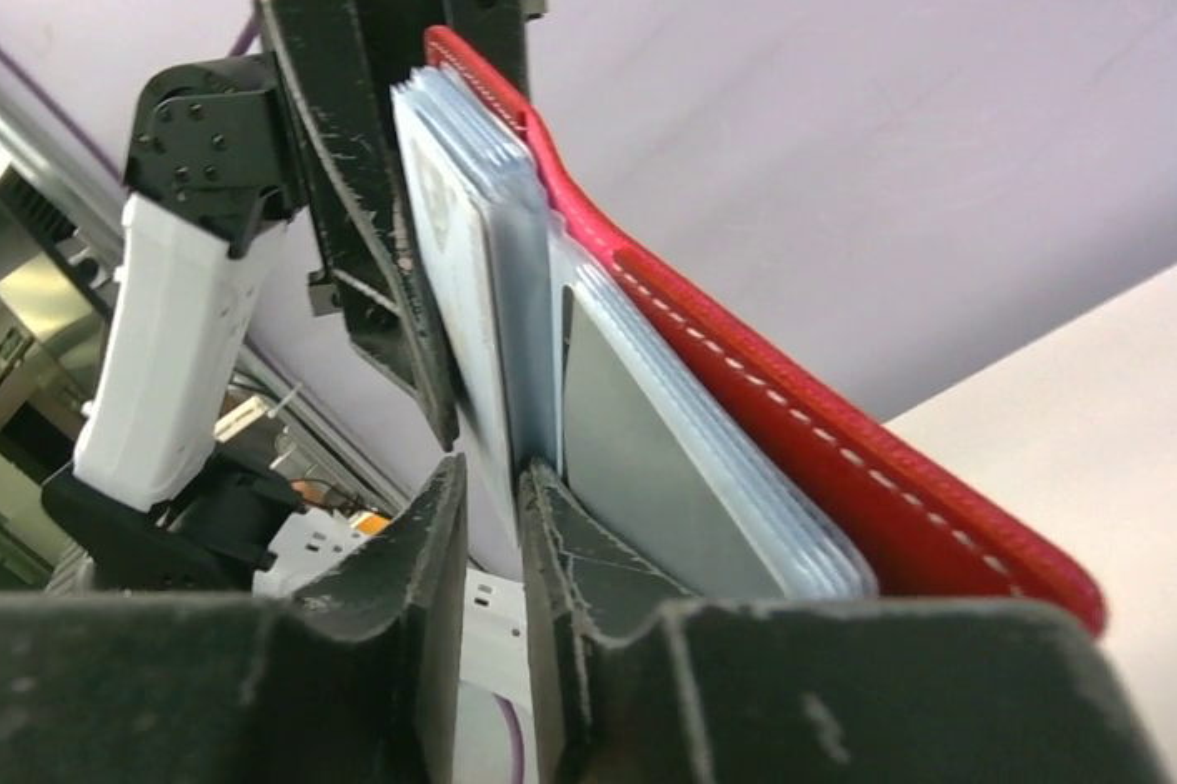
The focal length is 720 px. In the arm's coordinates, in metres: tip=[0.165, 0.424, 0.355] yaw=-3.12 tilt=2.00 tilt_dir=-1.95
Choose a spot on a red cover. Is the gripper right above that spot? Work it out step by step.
Red cover: pixel (943, 543)
Where the gripper would land: (493, 468)
Offset right in the picture: about 0.051 m
Offset up in the picture: about -0.072 m
Picture right, in the arm's axes = (cos(yaw), sin(yaw)) = (cos(-3.12), sin(-3.12)) = (-1.000, -0.022)
Picture up, in the arm's axes = (-sin(yaw), cos(yaw)) = (0.022, -1.000)
Move = offset right * picture right + offset up * picture up = 0.051 * (-1.000, -0.022) + (-0.072) * (0.022, -1.000) = (-0.053, 0.071) m
New position = tip + move = (0.165, 0.424) + (-0.053, 0.071) = (0.112, 0.495) m
Distance to move = sqrt((-0.053)^2 + 0.071^2) = 0.089 m
Lined up (within 0.02 m)? 0.089 >= 0.02, so no
